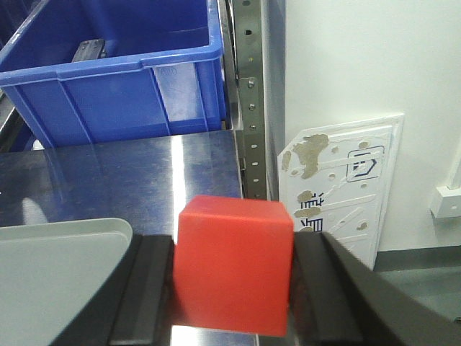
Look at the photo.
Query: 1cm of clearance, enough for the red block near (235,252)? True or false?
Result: false
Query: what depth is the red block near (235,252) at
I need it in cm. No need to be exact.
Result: 10cm
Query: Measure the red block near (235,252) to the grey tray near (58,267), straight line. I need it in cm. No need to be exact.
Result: 34cm
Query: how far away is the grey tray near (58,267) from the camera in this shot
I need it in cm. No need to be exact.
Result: 38cm
